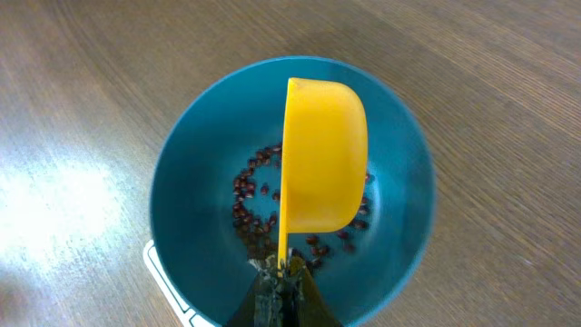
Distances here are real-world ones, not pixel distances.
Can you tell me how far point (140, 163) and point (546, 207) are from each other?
375 mm

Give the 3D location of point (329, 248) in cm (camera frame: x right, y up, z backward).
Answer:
(3.0, -6.1, -21.2)

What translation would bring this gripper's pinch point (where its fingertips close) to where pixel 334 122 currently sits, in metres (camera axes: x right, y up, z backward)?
(0.017, 0.050, -0.014)

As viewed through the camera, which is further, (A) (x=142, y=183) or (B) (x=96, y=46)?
(B) (x=96, y=46)

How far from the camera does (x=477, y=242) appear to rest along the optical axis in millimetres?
228

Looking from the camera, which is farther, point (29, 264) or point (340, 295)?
point (29, 264)

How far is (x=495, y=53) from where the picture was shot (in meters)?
0.273

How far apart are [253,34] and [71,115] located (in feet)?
0.826

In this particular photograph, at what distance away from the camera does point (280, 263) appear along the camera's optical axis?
3.26 inches

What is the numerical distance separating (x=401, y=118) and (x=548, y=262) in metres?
0.166

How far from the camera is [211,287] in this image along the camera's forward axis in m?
0.179

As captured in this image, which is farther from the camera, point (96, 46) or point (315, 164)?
point (96, 46)

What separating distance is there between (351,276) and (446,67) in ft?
0.707

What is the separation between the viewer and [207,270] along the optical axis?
0.190 metres

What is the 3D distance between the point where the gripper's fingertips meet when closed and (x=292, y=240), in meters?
0.127

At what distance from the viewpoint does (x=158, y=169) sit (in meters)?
0.191

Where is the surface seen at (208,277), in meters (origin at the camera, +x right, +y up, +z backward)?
(-0.050, -0.073, -0.186)

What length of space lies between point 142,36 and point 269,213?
1.021ft

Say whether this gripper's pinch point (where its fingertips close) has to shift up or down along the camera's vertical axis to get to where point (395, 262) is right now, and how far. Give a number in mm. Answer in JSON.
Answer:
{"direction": "down", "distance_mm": 20}

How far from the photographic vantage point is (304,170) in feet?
0.345

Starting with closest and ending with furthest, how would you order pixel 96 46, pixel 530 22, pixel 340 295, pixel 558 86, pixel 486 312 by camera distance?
pixel 340 295
pixel 486 312
pixel 558 86
pixel 530 22
pixel 96 46

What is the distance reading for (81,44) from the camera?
40.8 cm

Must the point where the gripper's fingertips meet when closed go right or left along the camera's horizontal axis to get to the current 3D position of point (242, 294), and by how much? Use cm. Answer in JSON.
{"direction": "left", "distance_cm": 2.9}

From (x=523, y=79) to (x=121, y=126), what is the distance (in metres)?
0.415

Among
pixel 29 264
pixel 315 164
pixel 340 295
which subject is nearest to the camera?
pixel 315 164

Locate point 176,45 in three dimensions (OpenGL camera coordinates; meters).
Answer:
(-0.139, 0.146, -0.365)

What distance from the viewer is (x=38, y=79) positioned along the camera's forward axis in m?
0.404
